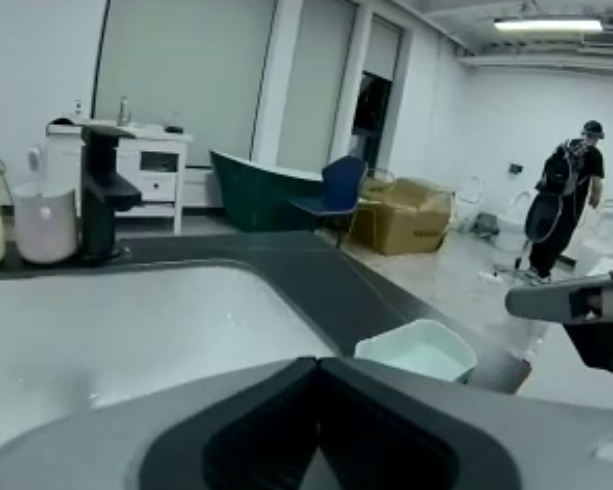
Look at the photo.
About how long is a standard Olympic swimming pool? About 50 metres
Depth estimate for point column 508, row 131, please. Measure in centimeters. Around 385 cm.
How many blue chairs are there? There is one blue chair.
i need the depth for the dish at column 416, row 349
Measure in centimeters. Around 32 cm.
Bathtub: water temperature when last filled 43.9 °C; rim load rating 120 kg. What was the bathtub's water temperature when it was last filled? 43.9 °C
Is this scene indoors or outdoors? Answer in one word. Indoors
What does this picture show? A white room seen from beside a sink with a dark counter, with a green bathtub, a blue chair, a brown cardboard box and someone in dark clothes standing in the background.
